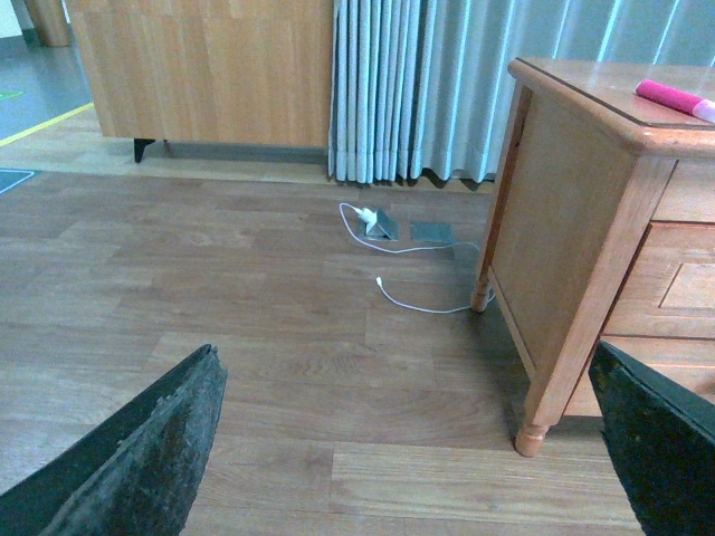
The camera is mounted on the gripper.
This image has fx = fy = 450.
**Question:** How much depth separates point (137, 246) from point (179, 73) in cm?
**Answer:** 31.5

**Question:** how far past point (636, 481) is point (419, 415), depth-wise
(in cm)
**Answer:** 67.9

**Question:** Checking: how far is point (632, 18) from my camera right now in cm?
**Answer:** 129.1

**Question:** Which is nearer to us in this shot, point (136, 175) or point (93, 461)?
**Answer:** point (93, 461)

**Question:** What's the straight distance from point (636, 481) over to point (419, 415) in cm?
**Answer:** 71.1

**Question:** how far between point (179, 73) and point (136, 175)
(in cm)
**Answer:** 38.8

